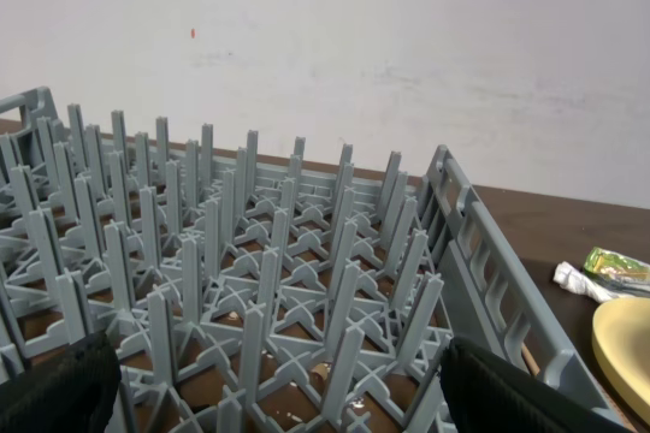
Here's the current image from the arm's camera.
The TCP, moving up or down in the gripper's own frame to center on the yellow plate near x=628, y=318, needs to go 6 inches down.
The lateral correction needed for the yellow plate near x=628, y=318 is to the right.
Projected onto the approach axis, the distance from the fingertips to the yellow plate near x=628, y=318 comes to 8 inches.
